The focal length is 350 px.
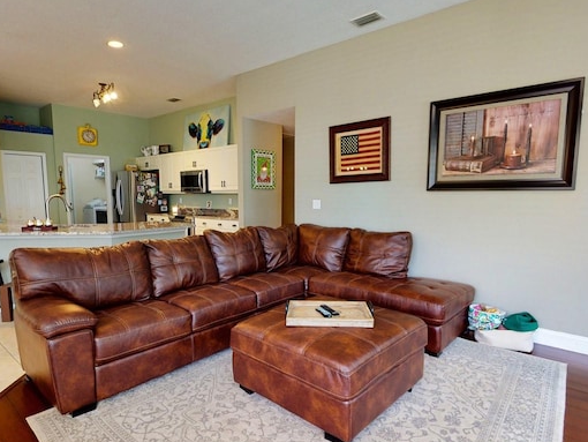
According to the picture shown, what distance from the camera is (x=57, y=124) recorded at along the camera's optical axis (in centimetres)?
651

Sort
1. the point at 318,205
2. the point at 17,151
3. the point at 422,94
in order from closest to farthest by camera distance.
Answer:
the point at 422,94 < the point at 318,205 < the point at 17,151

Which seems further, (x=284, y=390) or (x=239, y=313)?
(x=239, y=313)

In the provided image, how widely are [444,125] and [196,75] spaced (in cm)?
346

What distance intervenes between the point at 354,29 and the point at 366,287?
105 inches

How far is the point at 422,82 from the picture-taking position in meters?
3.53

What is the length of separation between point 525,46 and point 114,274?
3715 mm

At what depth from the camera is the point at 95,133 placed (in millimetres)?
7023

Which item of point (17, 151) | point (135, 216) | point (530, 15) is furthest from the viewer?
point (135, 216)

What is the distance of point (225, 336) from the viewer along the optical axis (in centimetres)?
267

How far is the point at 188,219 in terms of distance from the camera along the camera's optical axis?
21.9 ft

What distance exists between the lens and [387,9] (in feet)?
10.9

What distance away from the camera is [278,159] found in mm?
5786

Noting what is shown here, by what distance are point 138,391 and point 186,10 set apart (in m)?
3.20

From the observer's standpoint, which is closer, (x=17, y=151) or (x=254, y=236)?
(x=254, y=236)

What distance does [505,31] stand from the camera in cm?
306

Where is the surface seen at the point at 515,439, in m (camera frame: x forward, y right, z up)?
(1.74, 1.11, -1.10)

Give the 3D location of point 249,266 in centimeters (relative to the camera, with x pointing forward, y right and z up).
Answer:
(350, -45, -46)

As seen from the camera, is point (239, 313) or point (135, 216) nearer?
point (239, 313)

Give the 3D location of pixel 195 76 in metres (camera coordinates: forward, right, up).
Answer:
(5.08, -1.42, 2.06)

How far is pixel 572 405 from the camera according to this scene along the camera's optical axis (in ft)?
6.75

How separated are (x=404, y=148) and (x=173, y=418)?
3.15 meters

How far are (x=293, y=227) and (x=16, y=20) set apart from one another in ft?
11.2
